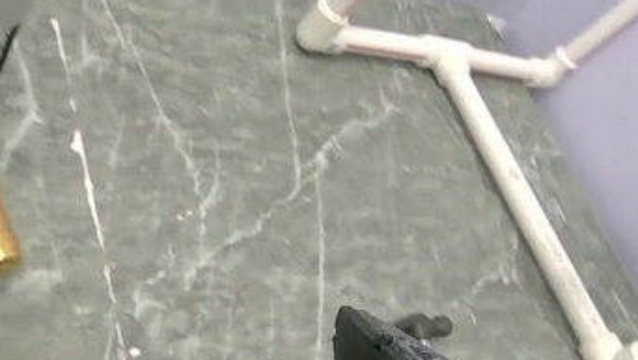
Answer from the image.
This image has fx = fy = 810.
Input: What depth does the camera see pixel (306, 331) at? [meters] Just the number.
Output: 0.599
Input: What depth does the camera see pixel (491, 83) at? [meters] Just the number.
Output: 0.989
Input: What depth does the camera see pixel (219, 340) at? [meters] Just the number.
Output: 0.547
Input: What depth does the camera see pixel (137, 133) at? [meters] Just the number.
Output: 0.611
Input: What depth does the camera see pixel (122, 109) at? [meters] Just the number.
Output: 0.617
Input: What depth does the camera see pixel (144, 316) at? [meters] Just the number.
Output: 0.520
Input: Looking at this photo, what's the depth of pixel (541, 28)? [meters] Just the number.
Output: 1.092
